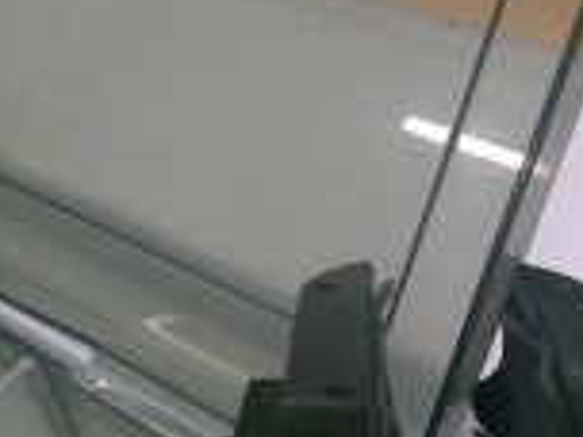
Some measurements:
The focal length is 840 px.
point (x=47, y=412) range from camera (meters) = 0.115
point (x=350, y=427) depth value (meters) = 0.073
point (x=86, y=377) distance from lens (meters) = 0.109
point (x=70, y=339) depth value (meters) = 0.114
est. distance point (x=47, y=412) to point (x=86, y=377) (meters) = 0.011
